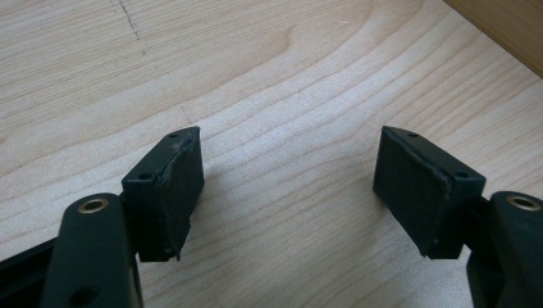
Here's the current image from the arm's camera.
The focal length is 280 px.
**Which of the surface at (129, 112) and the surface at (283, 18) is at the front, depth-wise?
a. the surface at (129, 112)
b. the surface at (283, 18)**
a

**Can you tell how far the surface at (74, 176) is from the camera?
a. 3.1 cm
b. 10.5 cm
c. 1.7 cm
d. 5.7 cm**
b

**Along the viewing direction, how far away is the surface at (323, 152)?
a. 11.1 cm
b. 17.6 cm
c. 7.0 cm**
a

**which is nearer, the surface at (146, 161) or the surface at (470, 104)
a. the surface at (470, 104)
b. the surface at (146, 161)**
b

